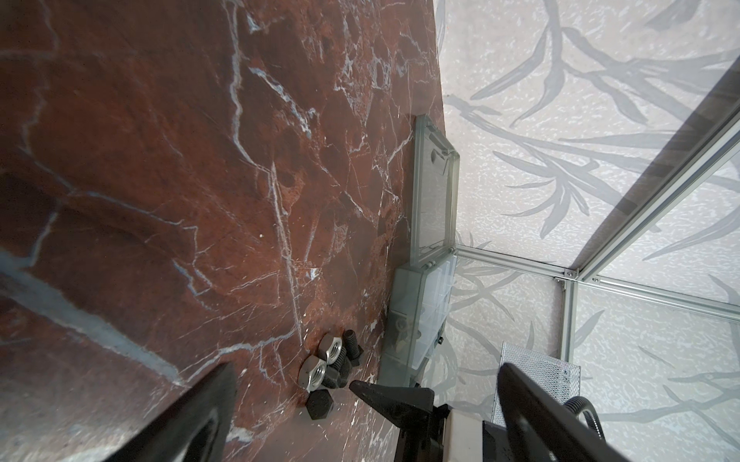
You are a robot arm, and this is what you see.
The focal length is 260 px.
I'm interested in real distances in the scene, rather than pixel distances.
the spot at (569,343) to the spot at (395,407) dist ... 77.7 centimeters.
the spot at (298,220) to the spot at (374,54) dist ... 16.3 centimeters.
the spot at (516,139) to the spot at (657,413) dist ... 76.5 centimeters.
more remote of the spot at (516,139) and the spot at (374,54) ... The spot at (516,139).
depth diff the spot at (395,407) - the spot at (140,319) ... 13.8 centimeters.
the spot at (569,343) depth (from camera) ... 76.1 centimeters.
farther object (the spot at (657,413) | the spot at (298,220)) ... The spot at (657,413).
